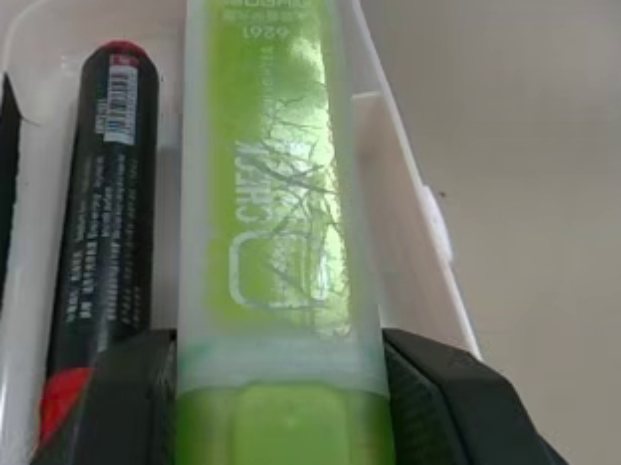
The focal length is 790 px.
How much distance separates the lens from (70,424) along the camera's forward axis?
0.232 ft

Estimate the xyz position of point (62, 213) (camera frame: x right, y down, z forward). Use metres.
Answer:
(-0.054, -0.004, 0.167)

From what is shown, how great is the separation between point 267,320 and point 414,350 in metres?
0.017

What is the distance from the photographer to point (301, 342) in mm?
88

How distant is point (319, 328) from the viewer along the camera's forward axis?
90 mm

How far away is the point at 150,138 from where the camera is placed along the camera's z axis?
0.164 metres

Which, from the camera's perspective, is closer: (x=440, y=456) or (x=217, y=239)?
(x=440, y=456)

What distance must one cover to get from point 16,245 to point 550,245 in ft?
0.377

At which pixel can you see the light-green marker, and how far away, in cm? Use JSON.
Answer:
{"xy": [275, 263], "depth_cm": 9.7}

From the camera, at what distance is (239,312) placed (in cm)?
9.1

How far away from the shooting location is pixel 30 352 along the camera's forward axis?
0.145m

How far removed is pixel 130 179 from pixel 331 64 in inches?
1.92

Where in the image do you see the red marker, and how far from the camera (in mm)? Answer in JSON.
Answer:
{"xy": [96, 225], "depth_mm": 143}

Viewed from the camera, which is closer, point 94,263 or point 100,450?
point 100,450

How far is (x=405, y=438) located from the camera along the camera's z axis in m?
0.081

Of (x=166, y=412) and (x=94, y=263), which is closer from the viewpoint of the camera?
(x=166, y=412)

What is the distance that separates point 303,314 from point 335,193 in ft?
0.070

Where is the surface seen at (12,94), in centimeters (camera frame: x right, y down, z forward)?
(-7.0, -3.3, 18.2)

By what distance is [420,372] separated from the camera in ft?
0.270
